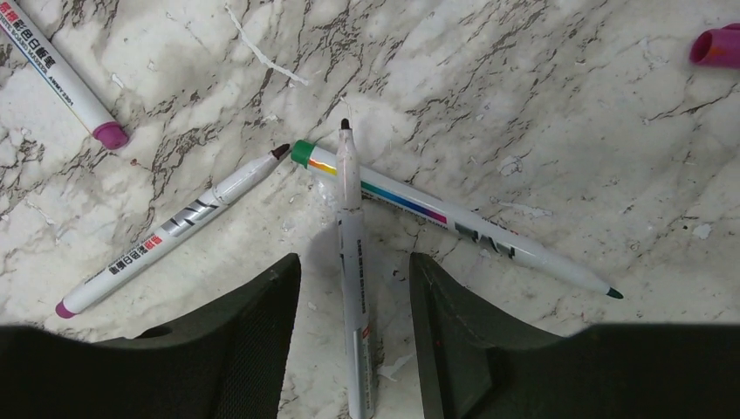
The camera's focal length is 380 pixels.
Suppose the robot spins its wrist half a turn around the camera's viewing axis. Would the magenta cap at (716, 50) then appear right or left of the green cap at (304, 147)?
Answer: left
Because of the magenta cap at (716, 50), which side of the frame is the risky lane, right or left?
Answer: right
